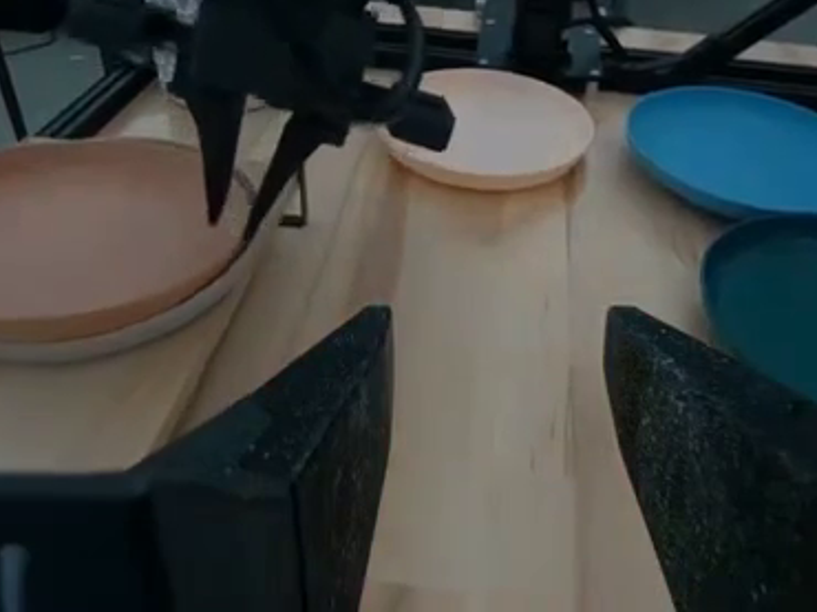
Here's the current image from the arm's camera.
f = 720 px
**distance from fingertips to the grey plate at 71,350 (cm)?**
27.5

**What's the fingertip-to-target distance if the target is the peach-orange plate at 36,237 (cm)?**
38.5

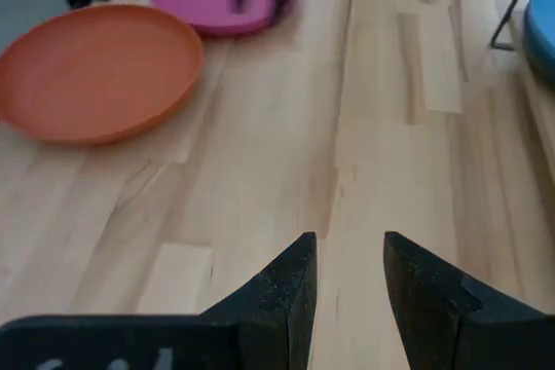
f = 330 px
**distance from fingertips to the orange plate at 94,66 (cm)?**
38.8

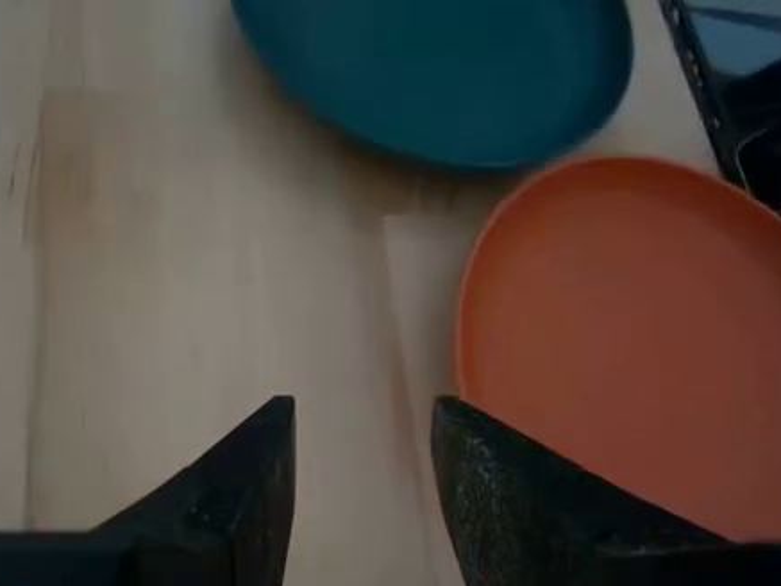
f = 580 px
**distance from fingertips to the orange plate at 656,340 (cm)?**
21.0

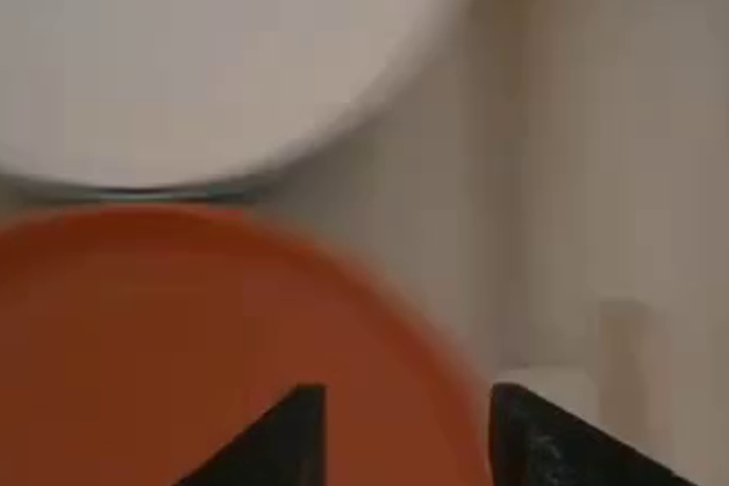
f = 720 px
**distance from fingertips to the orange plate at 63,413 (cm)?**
13.9

